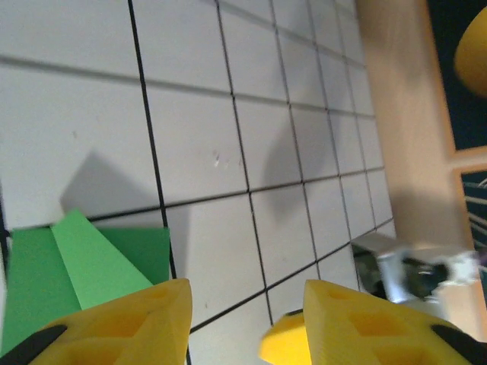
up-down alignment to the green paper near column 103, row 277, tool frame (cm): down by 6.3
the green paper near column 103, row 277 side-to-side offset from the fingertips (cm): left by 8.8
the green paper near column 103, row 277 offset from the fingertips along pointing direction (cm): 7.3
